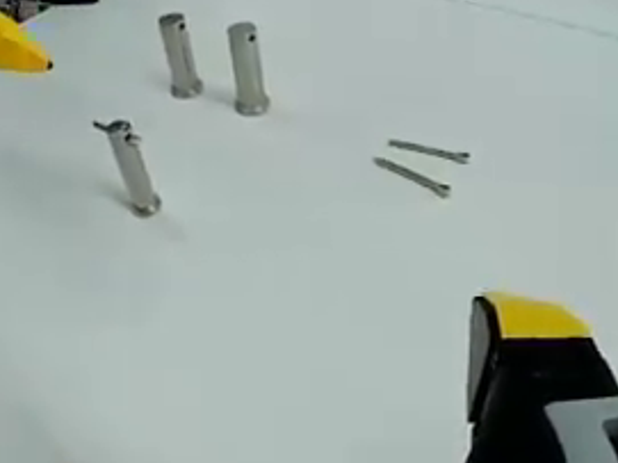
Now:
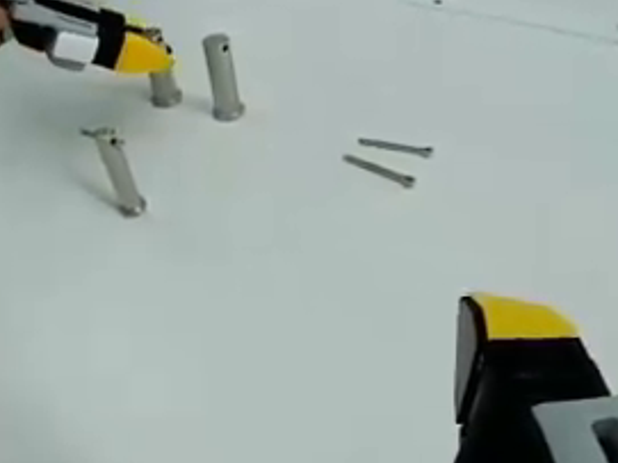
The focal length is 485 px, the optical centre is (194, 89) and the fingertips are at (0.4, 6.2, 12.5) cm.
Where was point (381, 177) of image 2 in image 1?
[413, 183]
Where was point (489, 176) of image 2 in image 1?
[523, 184]
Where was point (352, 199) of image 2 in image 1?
[380, 203]
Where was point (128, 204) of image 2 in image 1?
[142, 202]
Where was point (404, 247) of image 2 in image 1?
[435, 258]
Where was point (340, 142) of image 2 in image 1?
[371, 143]
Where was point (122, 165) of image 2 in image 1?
[136, 161]
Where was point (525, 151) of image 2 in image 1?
[560, 158]
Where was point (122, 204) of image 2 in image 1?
[135, 202]
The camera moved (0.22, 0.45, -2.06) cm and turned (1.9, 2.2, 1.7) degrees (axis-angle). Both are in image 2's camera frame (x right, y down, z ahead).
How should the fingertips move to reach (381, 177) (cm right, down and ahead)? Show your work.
In image 1: (413, 183)
Lens distortion: noticeable, but triangulation still works here
With the camera's turn undone = (413, 183) rotated by (-1.9, -2.2, -1.7) degrees = (395, 192)
Shift in y = 192 - 177 = 15 px
Pixels from centre = 192 - 89 = 103 px
Depth = (focal length * move down - pixels from centre * move ahead) / shift = (485 * 0.45 - 103 * (-2.06)) / 15 = (218.25 - (-212.18)) / 15 = 430.43 / 15 = 28.7 cm
Right of the camera ~ 11.8 cm
Down from the camera ~ 5.6 cm
Offset = (right, down, depth) - fingertips = (11.8, 5.6, 28.7) - (0.4, 6.2, 12.5) = (11.4, -0.6, 16.2) cm
Between the fingers? no
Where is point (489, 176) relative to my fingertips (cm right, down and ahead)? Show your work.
In image 1: (523, 184)
Lens distortion: too large to triangulate
Estimated depth ~ 26.3 cm
Right of the camera ~ 18.7 cm
Down from the camera ~ 5.5 cm
Offset = (right, down, depth) - fingertips = (18.7, 5.5, 26.3) - (0.4, 6.2, 12.5) = (18.3, -0.7, 13.8) cm
Between the fingers? no
